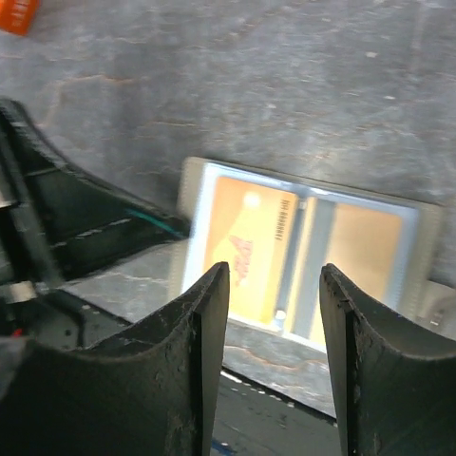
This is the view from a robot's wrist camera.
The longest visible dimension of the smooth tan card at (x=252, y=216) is 0.08 m.
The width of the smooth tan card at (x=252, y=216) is 0.05 m.
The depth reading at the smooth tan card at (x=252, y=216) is 0.23 m.
